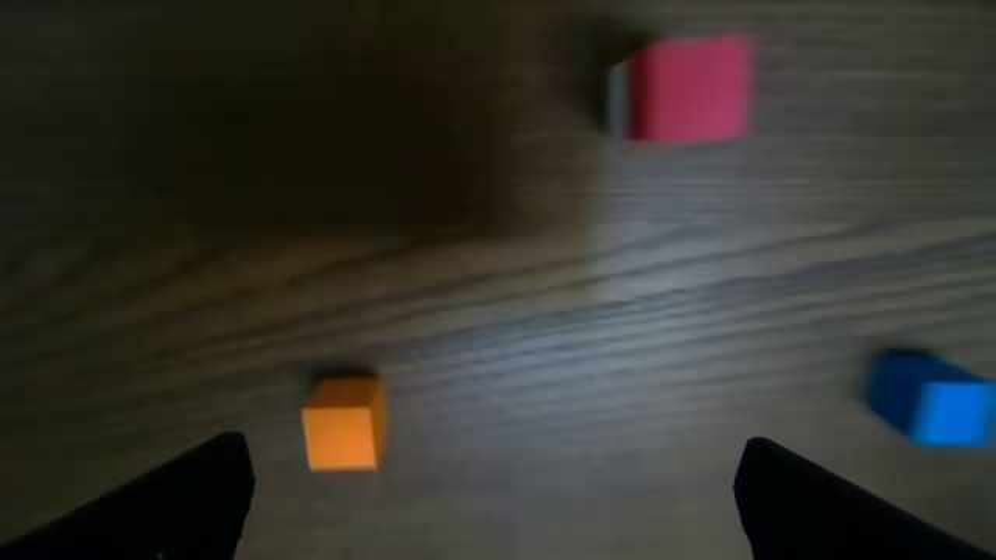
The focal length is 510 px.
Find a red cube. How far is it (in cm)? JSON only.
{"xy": [683, 89], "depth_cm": 13.8}
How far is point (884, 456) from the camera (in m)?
0.220
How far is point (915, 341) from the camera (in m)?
0.207
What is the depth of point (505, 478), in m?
0.219
